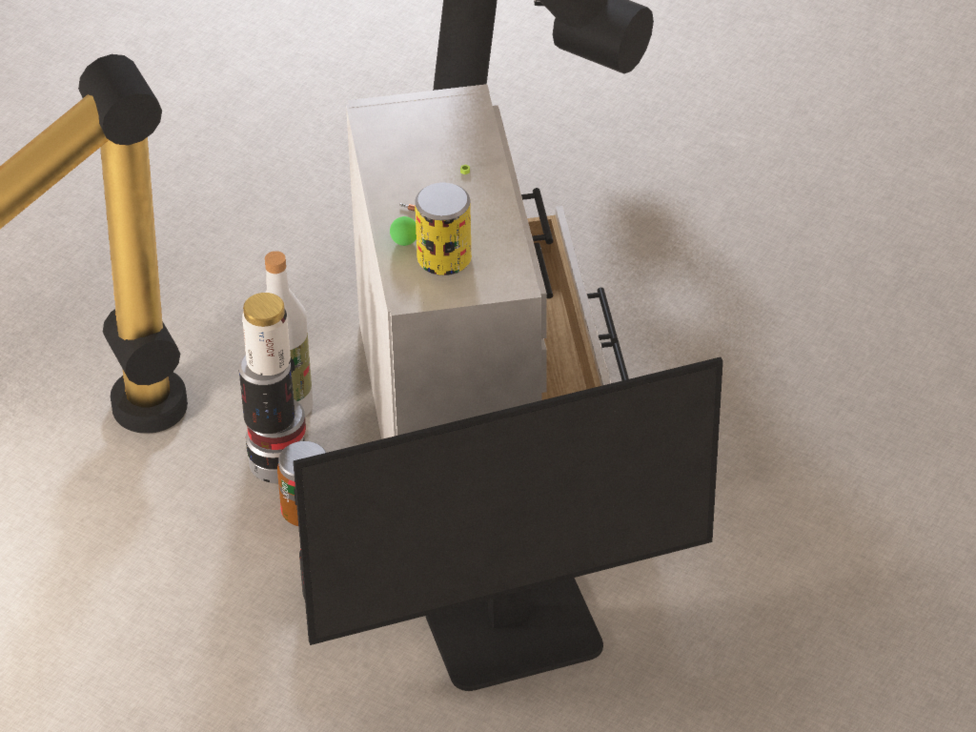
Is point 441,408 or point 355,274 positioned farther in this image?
point 355,274

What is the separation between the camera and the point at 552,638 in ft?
13.831

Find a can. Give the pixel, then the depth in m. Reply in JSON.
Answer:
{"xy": [267, 399], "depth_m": 4.311}

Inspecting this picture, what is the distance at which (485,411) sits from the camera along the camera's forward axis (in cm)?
421.4

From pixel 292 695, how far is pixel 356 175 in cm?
74.4

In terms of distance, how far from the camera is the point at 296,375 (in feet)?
14.649

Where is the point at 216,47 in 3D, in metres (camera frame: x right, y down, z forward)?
(-0.460, -0.541, 5.151)

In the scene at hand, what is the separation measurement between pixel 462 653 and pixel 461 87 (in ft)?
2.697

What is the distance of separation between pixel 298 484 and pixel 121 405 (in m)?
0.698

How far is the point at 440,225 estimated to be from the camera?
4.037 metres

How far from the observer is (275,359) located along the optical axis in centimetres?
426.9

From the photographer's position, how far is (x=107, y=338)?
14.628 ft

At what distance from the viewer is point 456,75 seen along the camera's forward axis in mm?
4530

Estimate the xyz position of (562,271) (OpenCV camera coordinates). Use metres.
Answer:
(0.111, -0.140, 4.491)

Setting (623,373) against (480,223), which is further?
(623,373)

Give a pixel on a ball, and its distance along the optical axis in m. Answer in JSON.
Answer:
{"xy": [403, 231], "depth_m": 4.123}

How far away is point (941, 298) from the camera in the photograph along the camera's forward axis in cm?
469.6

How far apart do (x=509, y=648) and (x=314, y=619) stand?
29.6 centimetres

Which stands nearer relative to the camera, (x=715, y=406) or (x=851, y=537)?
(x=715, y=406)
